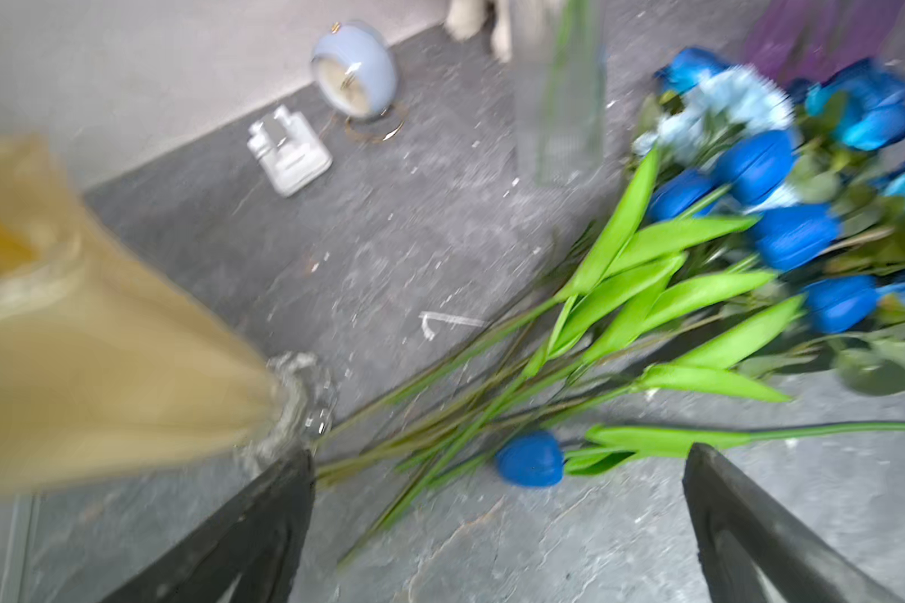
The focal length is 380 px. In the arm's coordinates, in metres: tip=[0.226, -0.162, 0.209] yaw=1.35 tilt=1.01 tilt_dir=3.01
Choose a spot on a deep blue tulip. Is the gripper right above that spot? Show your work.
Deep blue tulip: at (530, 459)
Spot straight below the gripper: (535, 487)
Offset right in the picture ≈ -0.002 m
Offset up in the picture ≈ 0.014 m
Picture right, in the arm's axes = (cos(yaw), sin(yaw)) = (cos(1.35), sin(1.35)) = (0.219, 0.976)
Picture up, in the arm's axes = (-sin(yaw), cos(yaw)) = (-0.976, 0.219)
Move = offset right · picture right + offset up · picture up = -0.002 · (0.219, 0.976) + 0.014 · (-0.976, 0.219) = (-0.014, 0.001) m
Goal = tip + move = (0.226, -0.162) + (-0.014, 0.001) = (0.212, -0.161) m
Length of the move = √((-0.014)² + 0.001²) = 0.014 m
Lined up (within 0.02 m)? 0.014 < 0.02, so yes
